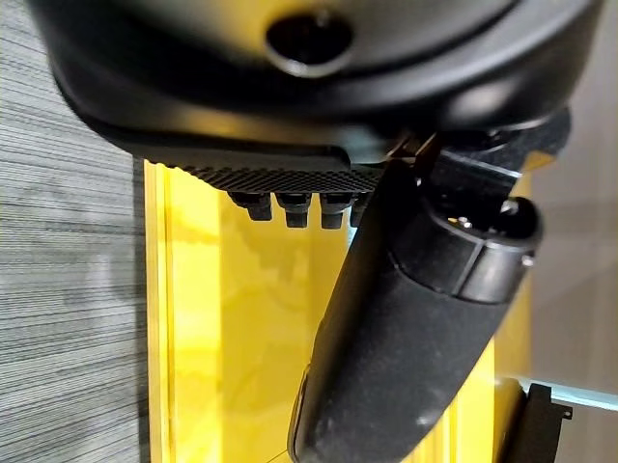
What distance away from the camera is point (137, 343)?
0.57m

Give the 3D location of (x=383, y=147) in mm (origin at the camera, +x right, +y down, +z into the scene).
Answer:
(13, -20, 61)

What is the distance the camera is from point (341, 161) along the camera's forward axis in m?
0.07

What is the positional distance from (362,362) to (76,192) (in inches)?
24.27

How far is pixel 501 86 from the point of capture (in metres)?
0.05

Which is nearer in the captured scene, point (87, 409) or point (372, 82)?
point (372, 82)

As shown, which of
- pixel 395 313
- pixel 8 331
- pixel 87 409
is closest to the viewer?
pixel 395 313

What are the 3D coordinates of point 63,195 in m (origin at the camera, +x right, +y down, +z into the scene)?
(-0.428, -0.080, 0.483)

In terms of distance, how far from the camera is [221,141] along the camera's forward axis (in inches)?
2.37

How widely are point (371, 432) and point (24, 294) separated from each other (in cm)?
60.2

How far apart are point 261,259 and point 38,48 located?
491 mm

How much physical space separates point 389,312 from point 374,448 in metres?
0.04

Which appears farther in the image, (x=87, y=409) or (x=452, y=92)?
(x=87, y=409)

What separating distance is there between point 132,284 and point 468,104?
0.65 metres

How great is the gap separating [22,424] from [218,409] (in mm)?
296

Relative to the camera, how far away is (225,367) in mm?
495

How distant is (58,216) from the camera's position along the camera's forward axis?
1.568ft

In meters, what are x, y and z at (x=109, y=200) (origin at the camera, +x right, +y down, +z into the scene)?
(-0.386, -0.079, 0.532)

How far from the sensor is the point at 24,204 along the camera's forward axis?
17.58 inches

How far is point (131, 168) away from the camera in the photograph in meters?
0.56

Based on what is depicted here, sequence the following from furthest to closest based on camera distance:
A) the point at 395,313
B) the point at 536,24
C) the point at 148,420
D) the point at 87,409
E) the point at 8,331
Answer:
1. the point at 148,420
2. the point at 87,409
3. the point at 8,331
4. the point at 395,313
5. the point at 536,24

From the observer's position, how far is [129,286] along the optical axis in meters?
0.56

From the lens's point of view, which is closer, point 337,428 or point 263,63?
point 263,63
